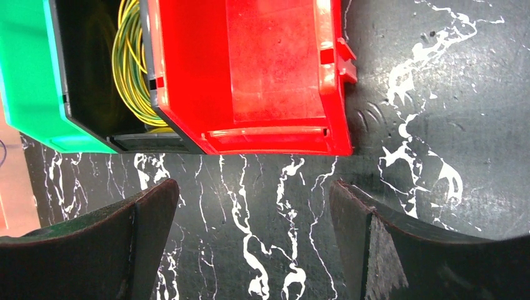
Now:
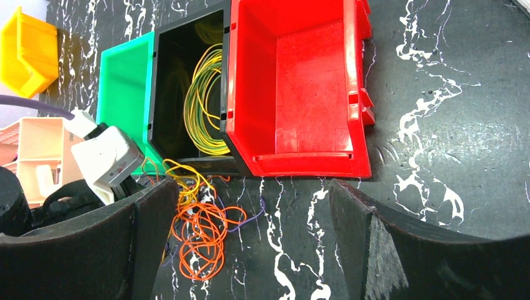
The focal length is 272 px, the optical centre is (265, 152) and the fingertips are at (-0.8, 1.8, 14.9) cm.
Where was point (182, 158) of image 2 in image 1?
[119, 134]
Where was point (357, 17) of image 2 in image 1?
out of view
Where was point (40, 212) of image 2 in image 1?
out of view
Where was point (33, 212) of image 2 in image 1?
out of view
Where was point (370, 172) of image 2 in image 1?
[350, 148]
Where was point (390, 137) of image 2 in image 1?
[377, 98]
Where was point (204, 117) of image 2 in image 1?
[143, 76]
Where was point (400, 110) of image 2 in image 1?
[390, 61]
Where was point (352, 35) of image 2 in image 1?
out of view
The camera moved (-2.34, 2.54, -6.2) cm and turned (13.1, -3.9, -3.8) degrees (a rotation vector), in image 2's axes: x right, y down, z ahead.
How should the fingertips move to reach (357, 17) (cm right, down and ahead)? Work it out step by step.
Same point in image 1: out of view, so can't triangulate
Depth by eye ≈ 22.1 cm
Right of the camera ≈ 7.6 cm
Down from the camera ≈ -11.1 cm
From the fingertips = (right, down, depth) - fingertips = (7.6, -11.1, 22.1) - (-0.8, 1.8, 14.9) = (8.4, -12.9, 7.2) cm
Between the fingers? no
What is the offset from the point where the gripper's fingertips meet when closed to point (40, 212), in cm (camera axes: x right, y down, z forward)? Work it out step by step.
Same point in image 1: out of view, so can't triangulate
Depth by eye ≈ 23.4 cm
Right of the camera ≈ -19.6 cm
Down from the camera ≈ 5.2 cm
From the fingertips = (right, down, depth) - fingertips = (-19.6, 5.2, 23.4) - (-0.8, 1.8, 14.9) = (-18.8, 3.4, 8.5) cm
Between the fingers? no
